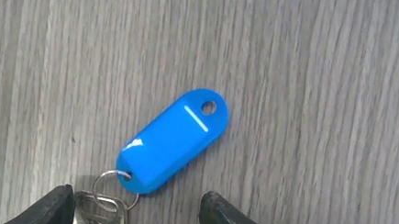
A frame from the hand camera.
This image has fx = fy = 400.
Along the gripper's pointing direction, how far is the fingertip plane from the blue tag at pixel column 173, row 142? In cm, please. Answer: 1.3 cm
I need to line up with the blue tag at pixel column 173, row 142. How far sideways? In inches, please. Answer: 0.6 in to the right
